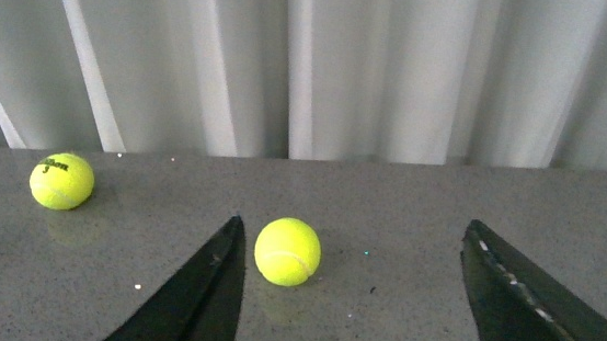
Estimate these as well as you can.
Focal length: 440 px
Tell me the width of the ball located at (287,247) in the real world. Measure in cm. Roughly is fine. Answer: 7 centimeters
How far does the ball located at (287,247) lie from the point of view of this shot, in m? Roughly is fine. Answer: 0.42 meters
